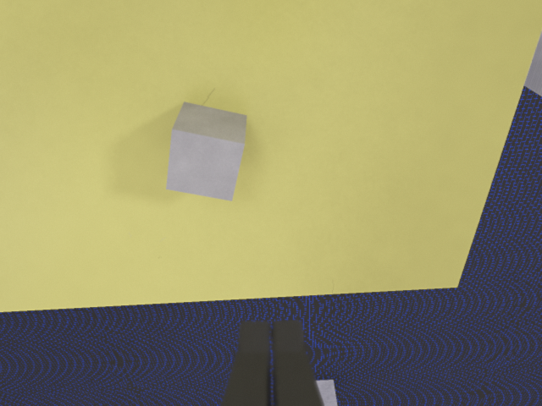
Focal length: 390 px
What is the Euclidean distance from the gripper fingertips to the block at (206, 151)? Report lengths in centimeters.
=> 12.1cm
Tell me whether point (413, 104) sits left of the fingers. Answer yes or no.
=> no
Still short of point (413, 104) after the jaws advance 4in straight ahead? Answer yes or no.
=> yes
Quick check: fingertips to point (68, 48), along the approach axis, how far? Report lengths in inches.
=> 6.1in
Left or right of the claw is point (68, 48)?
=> left
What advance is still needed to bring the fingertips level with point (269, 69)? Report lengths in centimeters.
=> 15.4cm
